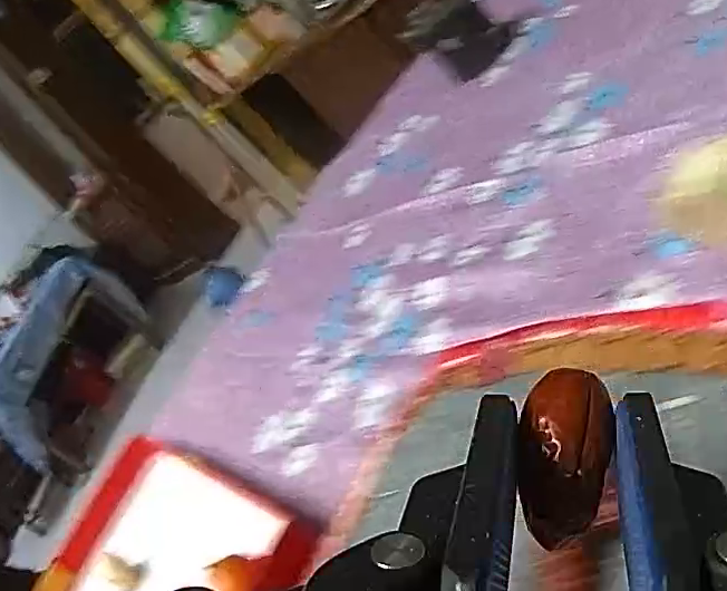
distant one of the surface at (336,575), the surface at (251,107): surface at (251,107)
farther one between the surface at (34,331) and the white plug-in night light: Not found.
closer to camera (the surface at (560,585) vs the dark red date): dark red date
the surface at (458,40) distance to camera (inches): 20.3
